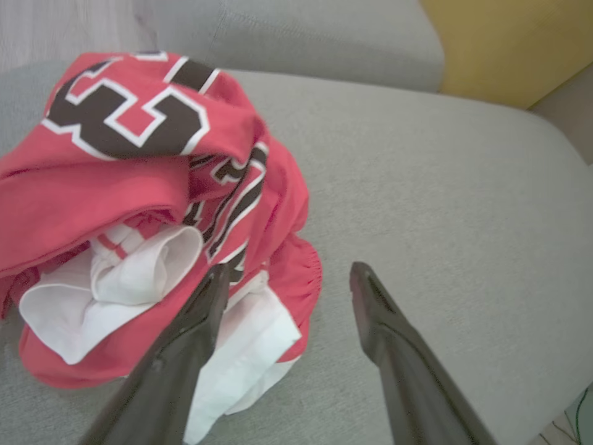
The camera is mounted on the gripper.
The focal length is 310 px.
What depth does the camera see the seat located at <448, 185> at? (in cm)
44.2 centimetres
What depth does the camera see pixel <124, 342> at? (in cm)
13.3 centimetres
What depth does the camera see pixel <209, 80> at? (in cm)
16.4 centimetres
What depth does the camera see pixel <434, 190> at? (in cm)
42.4 centimetres
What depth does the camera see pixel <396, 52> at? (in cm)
61.2 centimetres
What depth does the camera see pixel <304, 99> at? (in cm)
39.6 centimetres
